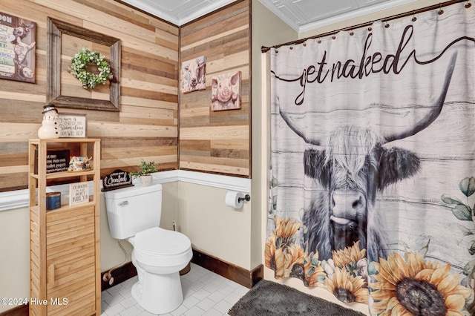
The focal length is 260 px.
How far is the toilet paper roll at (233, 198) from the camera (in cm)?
213.5
